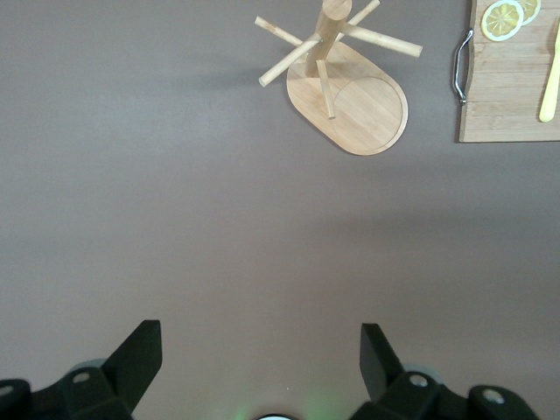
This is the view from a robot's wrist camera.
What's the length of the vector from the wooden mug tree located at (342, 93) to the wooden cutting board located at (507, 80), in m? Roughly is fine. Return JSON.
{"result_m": 0.27}
